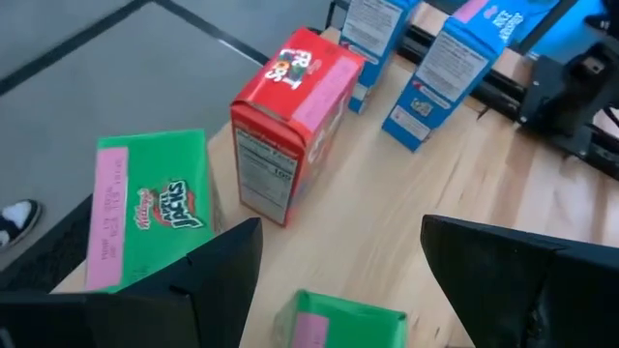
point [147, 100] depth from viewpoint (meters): 1.366
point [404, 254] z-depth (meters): 0.254
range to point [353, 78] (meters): 0.169
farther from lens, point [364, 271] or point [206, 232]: point [364, 271]
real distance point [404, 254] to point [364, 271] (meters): 0.038
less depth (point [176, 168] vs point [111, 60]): point [176, 168]
